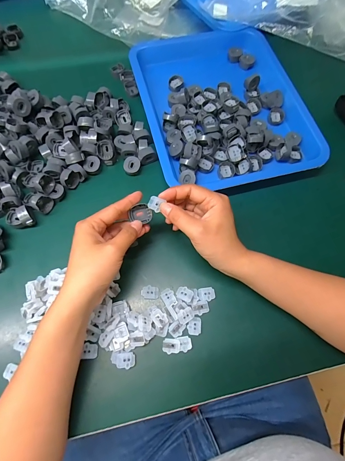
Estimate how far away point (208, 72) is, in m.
0.42
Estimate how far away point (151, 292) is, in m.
0.33
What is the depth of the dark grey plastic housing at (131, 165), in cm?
40.3
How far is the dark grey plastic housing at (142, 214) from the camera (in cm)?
31.2
